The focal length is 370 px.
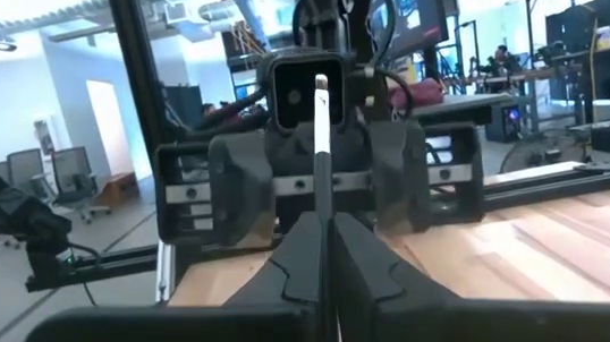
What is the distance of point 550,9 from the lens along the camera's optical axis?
14.263ft

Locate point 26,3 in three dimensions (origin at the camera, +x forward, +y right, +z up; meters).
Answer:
(3.998, -3.191, 1.919)

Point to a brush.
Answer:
(322, 148)

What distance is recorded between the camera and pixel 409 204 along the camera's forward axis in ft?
0.60

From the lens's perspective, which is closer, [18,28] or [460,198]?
[460,198]

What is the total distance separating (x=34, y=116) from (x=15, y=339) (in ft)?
10.68

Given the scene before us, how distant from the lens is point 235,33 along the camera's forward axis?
16.116 ft

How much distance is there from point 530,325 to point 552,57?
16.185 feet

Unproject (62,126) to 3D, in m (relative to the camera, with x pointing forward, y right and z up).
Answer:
(4.469, -3.067, 0.567)

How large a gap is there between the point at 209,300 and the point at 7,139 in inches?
200.48

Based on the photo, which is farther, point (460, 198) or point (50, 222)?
point (50, 222)

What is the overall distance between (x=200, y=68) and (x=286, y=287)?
5.33 m

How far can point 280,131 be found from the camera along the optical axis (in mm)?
216

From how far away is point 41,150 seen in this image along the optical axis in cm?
411.0

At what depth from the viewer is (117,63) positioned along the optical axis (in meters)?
5.00

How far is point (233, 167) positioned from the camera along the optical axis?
6.95 inches

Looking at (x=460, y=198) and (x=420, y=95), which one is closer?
(x=460, y=198)

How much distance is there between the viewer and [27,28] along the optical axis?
4240 millimetres
